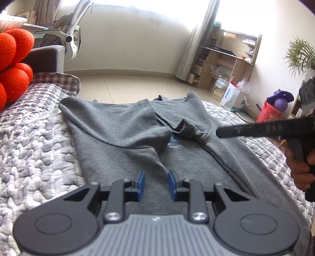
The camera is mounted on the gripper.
1. What's the range from the camera to the bed at <35, 137>? No need to be exact.
0.2m
2. Length of the straight line joining the grey shirt at <137, 126> and the point at <225, 98>? No need to be exact.
1.9m
3. Calculate the distance from the point at <232, 49> to the bed at <35, 137>. No need to be exact.
2.6m
4. Tell me how far into the scene the point at <225, 98> sits, measured from the camera. No need to be exact.
1.7m
5. What distance is the point at <147, 78> from the camera at? No need to be exact.
2.1m
6. The grey shirt at <137, 126>: less than 0.16m from camera?
nope
